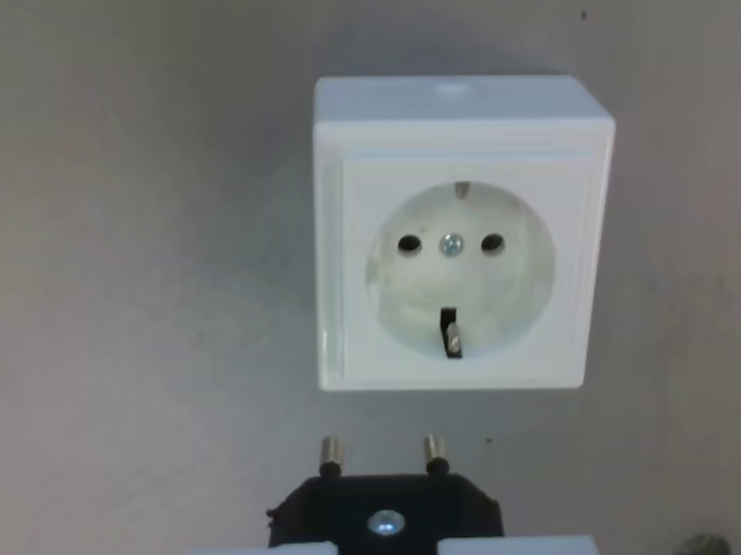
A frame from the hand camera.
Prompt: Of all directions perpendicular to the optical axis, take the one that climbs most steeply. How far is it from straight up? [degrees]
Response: 68

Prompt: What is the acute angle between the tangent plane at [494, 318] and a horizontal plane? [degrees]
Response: 73

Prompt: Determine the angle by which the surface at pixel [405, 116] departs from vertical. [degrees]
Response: 4

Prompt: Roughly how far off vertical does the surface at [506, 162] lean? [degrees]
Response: 69

